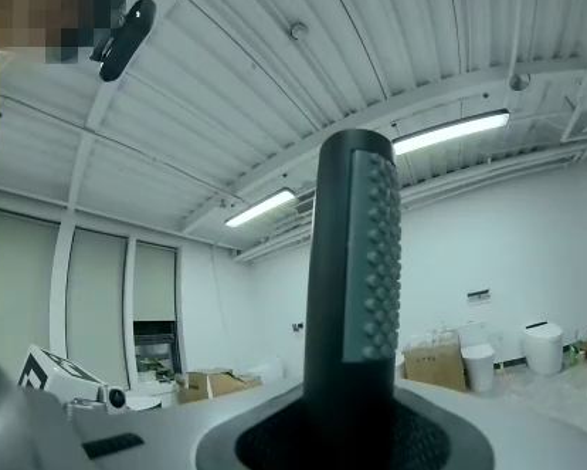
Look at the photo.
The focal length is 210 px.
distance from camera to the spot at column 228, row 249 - 4.44 meters
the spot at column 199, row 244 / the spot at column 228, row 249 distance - 0.65 meters
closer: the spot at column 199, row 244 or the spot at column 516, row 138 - The spot at column 516, row 138
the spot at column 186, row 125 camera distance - 1.95 meters
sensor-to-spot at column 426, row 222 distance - 2.67 meters
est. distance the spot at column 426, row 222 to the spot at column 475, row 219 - 0.71 meters
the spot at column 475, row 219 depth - 2.24 meters
